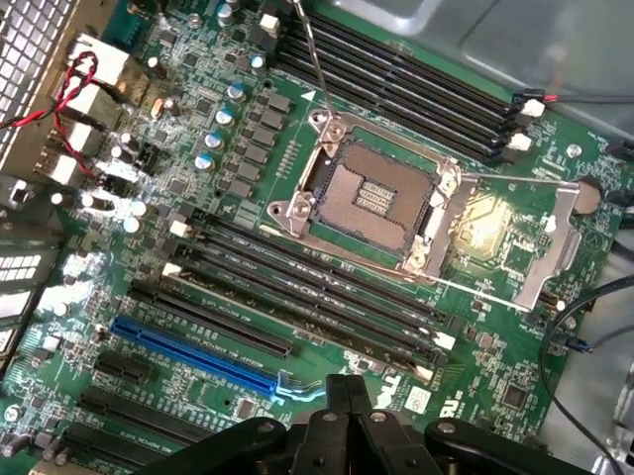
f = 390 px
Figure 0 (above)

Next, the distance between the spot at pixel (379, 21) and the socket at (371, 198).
As the crow flies, the spot at pixel (379, 21) to the socket at (371, 198) is 10.1 centimeters.

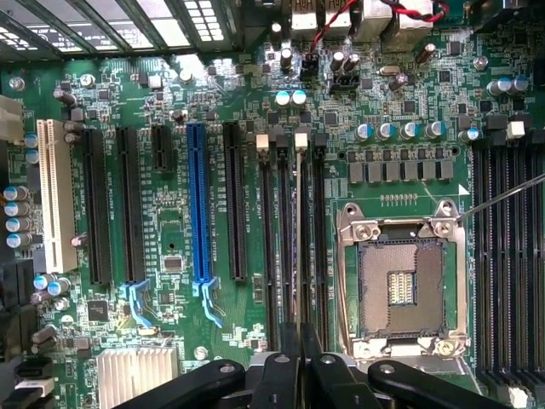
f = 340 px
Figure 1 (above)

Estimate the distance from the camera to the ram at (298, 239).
The camera sees the ram at (298, 239) at a depth of 19.6 centimeters.

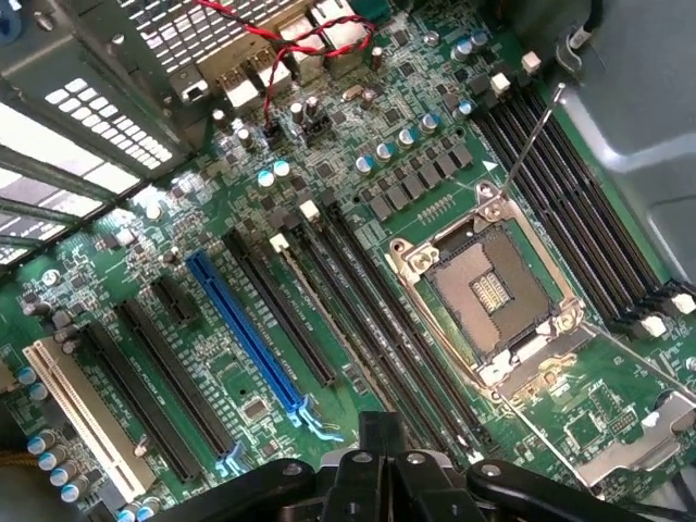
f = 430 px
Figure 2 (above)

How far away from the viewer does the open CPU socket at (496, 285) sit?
In camera coordinates, the open CPU socket at (496, 285) has a depth of 22.7 centimeters.

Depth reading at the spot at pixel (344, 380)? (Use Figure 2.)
The camera's distance to the spot at pixel (344, 380) comes out to 22.0 centimeters.

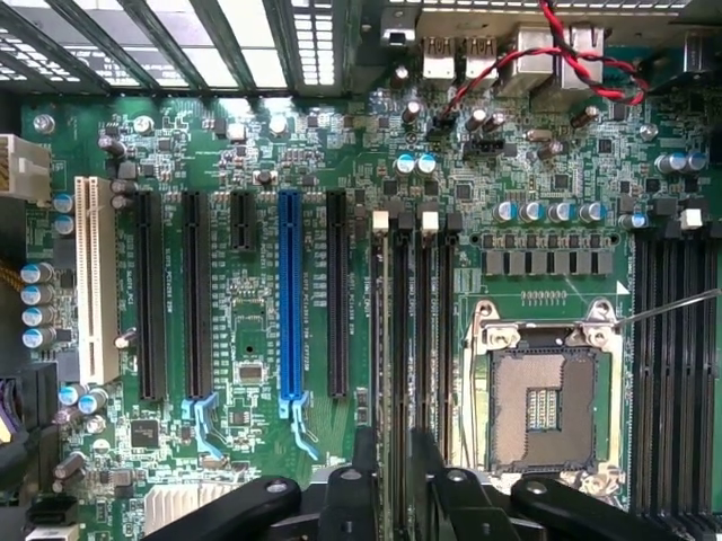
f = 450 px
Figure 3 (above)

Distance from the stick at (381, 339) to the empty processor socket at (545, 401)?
A string stretched from the empty processor socket at (545, 401) to the stick at (381, 339) would measure 8.4 centimeters.

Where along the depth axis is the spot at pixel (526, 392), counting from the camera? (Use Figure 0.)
Relative to the camera, the spot at pixel (526, 392) sits at a depth of 22.4 centimeters.

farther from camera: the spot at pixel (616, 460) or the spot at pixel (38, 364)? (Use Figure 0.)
Between the spot at pixel (616, 460) and the spot at pixel (38, 364), the greater distance from the camera belongs to the spot at pixel (616, 460).

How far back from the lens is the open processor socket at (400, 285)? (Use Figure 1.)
The open processor socket at (400, 285) sits 19.8 centimeters from the camera.

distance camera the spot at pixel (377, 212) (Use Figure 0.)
The range from the camera to the spot at pixel (377, 212) is 21.9 centimeters.

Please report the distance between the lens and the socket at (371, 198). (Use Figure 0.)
The socket at (371, 198) has a depth from the camera of 21.8 centimeters.

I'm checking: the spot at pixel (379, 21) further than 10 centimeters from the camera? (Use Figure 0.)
Yep

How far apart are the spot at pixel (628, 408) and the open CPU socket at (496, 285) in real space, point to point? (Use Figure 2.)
Straight-line distance, the spot at pixel (628, 408) to the open CPU socket at (496, 285): 10.1 centimeters.

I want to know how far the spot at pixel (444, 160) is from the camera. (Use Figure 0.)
Judging by eye, the spot at pixel (444, 160) is 22.2 centimeters from the camera.

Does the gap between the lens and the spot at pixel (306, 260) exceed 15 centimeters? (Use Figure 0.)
Yep

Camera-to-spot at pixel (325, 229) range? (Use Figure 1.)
From where the picture was taken, the spot at pixel (325, 229) is about 19.7 centimeters away.

